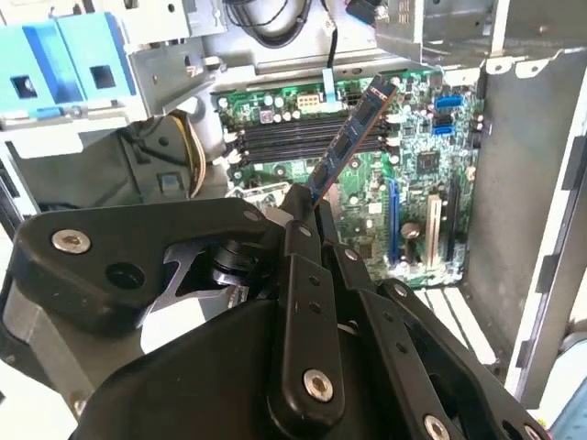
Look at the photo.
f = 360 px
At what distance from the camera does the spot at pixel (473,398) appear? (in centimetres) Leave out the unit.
8.3
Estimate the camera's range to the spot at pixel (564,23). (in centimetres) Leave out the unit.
22.1
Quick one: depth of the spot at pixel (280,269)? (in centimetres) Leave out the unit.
9.7
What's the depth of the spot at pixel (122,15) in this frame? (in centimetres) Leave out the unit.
17.7
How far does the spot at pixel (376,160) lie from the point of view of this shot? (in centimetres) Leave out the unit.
35.8
